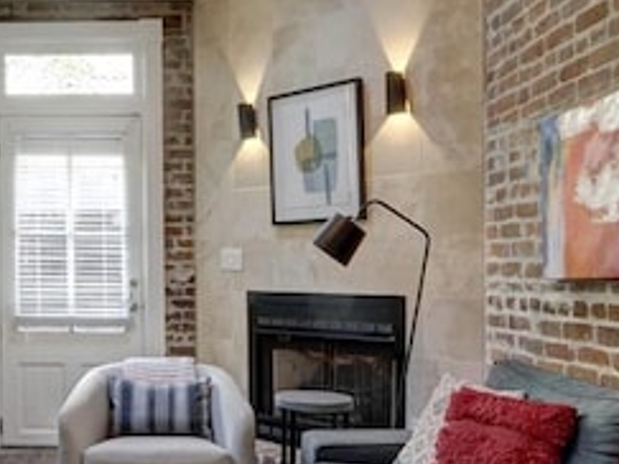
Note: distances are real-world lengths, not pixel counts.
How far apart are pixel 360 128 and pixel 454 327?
111cm

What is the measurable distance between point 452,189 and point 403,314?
25.8 inches

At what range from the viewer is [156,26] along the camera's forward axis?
4.83 metres

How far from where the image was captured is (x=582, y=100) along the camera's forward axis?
2944 millimetres

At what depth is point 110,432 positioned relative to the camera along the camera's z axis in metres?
3.48

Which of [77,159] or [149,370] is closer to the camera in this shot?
[149,370]

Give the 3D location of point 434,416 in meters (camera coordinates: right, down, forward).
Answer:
(0.43, 0.67, 2.86)

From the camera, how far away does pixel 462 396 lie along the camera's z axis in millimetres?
2656

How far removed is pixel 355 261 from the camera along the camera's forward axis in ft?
13.3

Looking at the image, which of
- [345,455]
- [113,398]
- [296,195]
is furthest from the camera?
[296,195]

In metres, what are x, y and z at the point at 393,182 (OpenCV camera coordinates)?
(0.39, -0.24, 3.97)

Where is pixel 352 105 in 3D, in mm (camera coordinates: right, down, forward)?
(197, -648, 4067)

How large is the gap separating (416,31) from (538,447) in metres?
2.27

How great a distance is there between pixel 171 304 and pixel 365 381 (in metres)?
1.35

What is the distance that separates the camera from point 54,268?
15.5ft

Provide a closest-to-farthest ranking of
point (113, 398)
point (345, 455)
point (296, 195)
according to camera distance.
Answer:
point (345, 455), point (113, 398), point (296, 195)

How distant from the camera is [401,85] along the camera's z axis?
3.94 meters

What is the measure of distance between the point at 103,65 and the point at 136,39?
27 cm

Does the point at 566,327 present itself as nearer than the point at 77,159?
Yes

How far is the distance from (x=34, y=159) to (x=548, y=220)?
10.4 ft

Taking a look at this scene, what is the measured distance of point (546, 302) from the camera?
10.4ft

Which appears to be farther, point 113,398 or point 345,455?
point 113,398

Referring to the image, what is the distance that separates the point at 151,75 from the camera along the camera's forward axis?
15.8 ft
